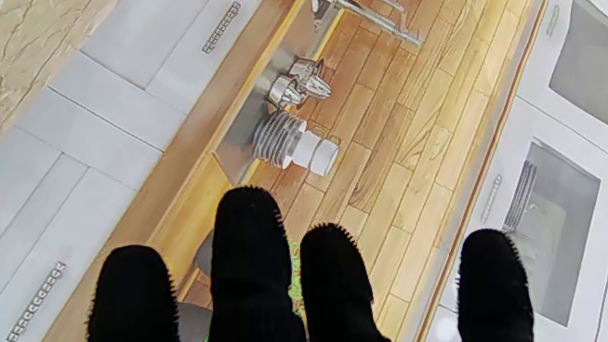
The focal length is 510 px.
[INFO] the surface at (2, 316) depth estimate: 0.480 m
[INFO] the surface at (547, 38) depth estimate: 0.765 m
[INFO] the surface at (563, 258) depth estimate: 0.620 m
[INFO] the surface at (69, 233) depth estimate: 0.515 m
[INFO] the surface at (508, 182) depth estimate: 0.654 m
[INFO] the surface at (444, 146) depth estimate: 0.649 m
